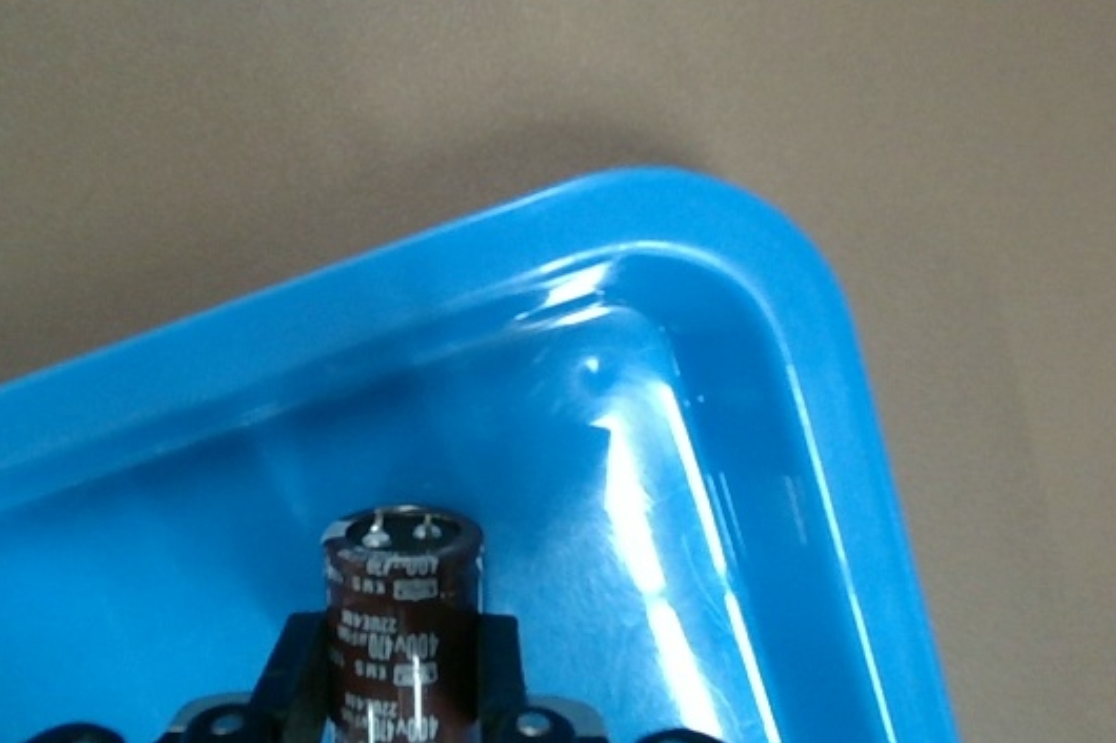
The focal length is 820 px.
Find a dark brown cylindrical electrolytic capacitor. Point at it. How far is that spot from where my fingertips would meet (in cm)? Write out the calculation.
Where the fingertips would meet: at (399, 692), depth ≈ 16.4 cm
Dark brown cylindrical electrolytic capacitor: at (399, 565), depth ≈ 13.8 cm
Ahead = object depth - fingertip depth = 13.8 - 16.4 = -2.6 cm
Right of the fingertips ≈ 0.2 cm
Down from the fingertips ≈ -3.1 cm
Straight-line distance = √(ahead² + right² + down²) = √((-2.6)² + 0.2² + (-3.1)²) = 4.1 cm
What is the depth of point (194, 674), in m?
0.17
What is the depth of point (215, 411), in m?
0.14
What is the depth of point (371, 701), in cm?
14.3
